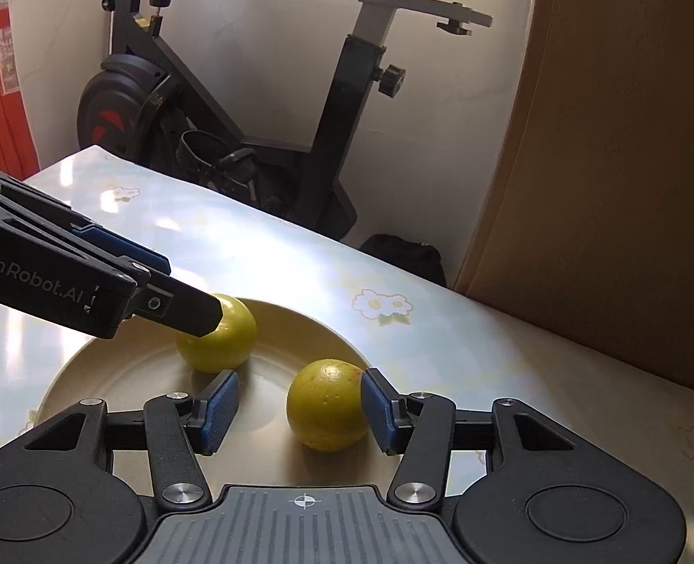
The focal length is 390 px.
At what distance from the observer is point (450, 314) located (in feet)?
1.002

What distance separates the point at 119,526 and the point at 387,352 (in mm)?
232

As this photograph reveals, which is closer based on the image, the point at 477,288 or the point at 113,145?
the point at 477,288

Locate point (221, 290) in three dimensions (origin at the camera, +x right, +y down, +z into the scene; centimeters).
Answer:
(-9.5, 0.7, 29.1)

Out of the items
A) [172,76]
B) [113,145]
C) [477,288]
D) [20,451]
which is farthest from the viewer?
[113,145]

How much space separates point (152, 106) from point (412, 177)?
64.0 centimetres

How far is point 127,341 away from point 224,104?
3.284 feet

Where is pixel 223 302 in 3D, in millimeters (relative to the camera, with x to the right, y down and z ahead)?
(-69, 12, 216)

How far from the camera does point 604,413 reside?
243 mm

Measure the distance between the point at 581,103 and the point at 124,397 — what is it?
0.354m

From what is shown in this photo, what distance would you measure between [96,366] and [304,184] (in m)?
0.599

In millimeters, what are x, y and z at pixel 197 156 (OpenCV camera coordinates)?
(-239, -205, 588)

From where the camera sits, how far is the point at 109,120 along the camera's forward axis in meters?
0.831

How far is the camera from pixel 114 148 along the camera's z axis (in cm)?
87.8

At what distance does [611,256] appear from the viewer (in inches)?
10.49

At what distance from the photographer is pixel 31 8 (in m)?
0.624

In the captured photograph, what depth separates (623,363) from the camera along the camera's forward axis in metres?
0.288

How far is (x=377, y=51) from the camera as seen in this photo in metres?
0.546

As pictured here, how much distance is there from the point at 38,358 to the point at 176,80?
2.332 ft

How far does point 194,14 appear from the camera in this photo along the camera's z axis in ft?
2.897

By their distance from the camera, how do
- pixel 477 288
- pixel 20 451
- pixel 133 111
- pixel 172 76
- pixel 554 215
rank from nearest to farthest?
pixel 20 451 → pixel 554 215 → pixel 477 288 → pixel 172 76 → pixel 133 111

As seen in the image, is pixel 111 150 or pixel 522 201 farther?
pixel 111 150

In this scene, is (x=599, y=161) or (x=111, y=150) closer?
(x=599, y=161)
